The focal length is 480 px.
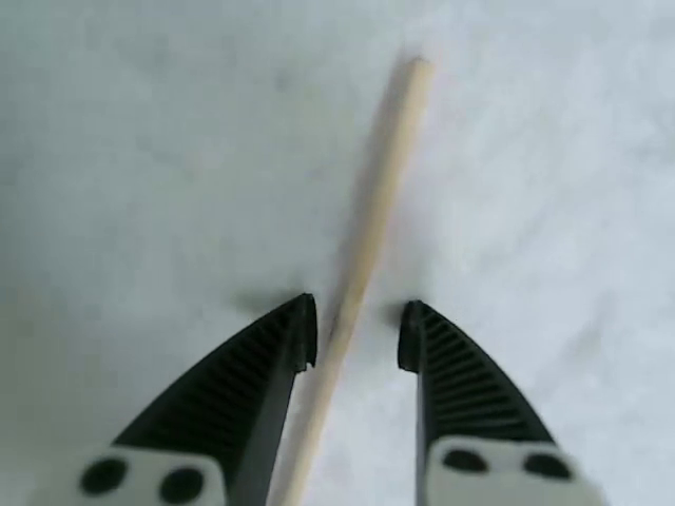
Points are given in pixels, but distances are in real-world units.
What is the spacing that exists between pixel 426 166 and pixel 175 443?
78 mm

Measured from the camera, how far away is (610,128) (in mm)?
110

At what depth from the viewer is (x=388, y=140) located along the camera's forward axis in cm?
11.1

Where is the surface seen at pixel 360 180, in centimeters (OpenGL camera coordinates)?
(0.7, 1.6, -11.4)

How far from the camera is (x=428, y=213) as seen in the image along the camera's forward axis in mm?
117

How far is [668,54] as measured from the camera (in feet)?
0.343

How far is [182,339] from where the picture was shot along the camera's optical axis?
0.128m

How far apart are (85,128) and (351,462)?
0.372ft

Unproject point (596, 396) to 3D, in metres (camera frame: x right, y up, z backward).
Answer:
(0.073, -0.041, -0.132)

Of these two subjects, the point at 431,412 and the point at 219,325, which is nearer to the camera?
the point at 431,412

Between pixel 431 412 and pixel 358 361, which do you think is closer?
pixel 431 412

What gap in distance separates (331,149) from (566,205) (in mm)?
58

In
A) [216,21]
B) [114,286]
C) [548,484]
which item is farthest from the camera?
[114,286]

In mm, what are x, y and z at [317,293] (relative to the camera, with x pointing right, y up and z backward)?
(-3, -12, -123)

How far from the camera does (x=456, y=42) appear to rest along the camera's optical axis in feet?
0.343

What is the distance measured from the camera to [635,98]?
0.353 ft

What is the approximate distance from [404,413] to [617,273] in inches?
2.62

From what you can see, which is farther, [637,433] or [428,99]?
[637,433]

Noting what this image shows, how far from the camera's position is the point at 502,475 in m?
0.073

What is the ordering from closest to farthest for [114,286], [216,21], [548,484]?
[548,484]
[216,21]
[114,286]

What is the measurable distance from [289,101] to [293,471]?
10.4 centimetres

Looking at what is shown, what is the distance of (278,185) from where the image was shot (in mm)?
114
